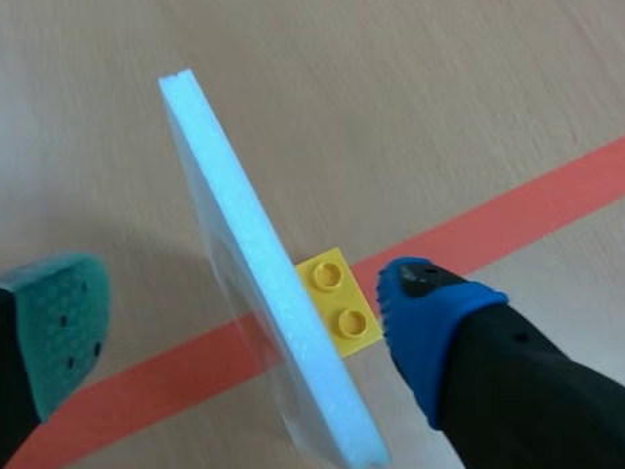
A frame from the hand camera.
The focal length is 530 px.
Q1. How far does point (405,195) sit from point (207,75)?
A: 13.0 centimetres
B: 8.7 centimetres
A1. B: 8.7 centimetres

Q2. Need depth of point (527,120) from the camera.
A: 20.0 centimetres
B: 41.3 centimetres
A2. A: 20.0 centimetres

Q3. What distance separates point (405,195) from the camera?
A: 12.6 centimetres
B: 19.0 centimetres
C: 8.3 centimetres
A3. B: 19.0 centimetres

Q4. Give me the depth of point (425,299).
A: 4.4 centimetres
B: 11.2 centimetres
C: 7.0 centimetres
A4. B: 11.2 centimetres

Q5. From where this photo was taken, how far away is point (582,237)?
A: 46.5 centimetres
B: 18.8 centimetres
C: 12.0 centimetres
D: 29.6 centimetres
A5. B: 18.8 centimetres

